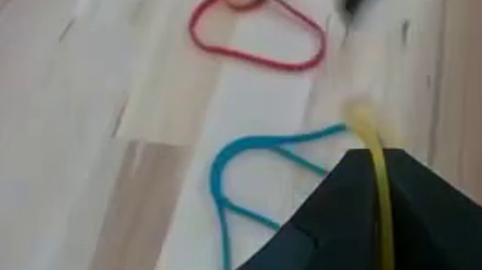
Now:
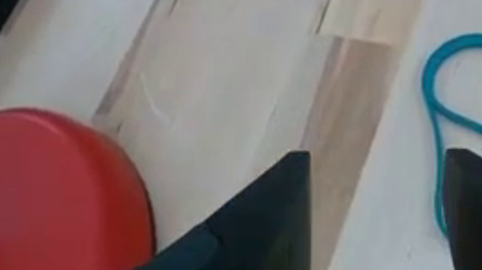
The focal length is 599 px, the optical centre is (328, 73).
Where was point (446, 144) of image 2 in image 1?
[232, 236]
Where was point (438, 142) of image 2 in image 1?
[225, 234]
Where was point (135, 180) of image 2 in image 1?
out of view
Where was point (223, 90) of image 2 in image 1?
[16, 196]
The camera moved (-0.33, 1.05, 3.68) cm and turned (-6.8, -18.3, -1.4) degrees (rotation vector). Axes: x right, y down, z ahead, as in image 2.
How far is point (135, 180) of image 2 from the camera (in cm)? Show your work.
Match in image 1: out of view, so can't triangulate
Depth: about 23.3 cm
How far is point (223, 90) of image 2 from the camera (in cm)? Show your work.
Match in image 1: (16, 196)
Lens distortion: small
Without the rotation = (16, 196) rotated by (6.8, 18.3, 1.4) degrees = (232, 110)
Disparity in y = 110 - 90 = 20 px
Pixels from centre = 110 - 73 = 37 px
Depth = (focal length * move down - pixels from centre * move ahead) / disparity = (599 * 1.05 - 37 * 3.68) / 20 = (628.95 - 136.16) / 20 = 492.79 / 20 = 24.6 cm
